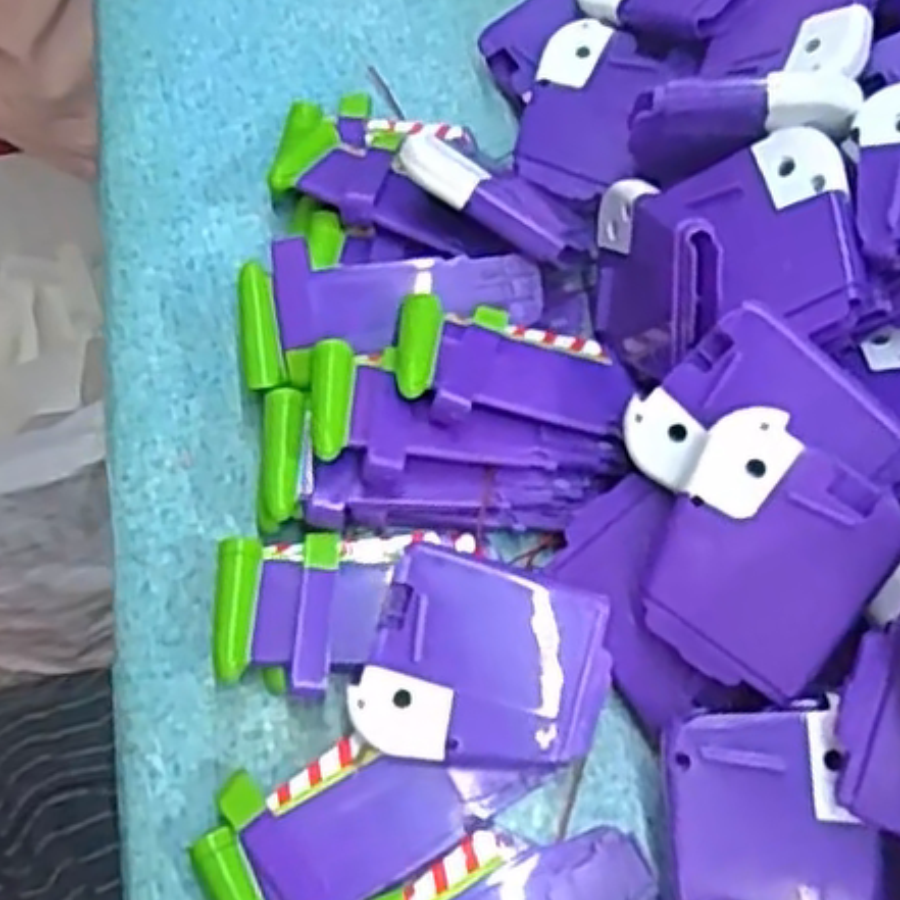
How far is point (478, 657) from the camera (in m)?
0.304
